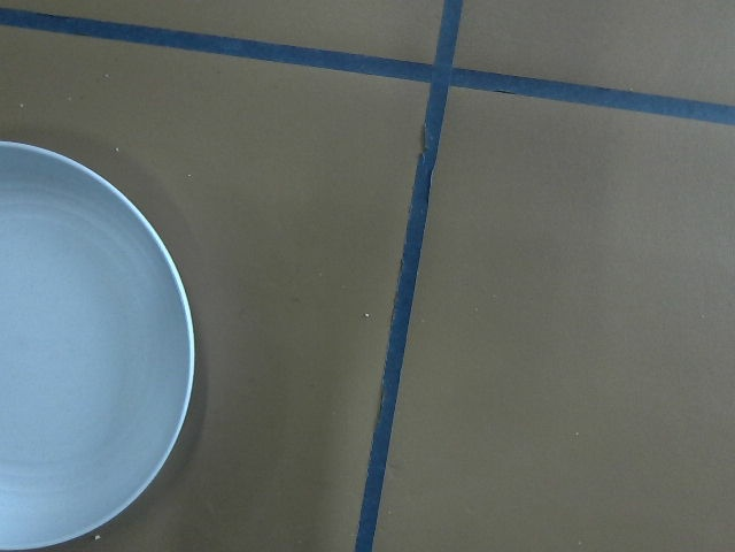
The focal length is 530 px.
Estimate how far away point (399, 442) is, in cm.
30.9
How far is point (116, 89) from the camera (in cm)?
30.9
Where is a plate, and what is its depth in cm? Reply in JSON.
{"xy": [98, 332], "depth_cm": 30.9}
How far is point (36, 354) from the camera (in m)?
0.311
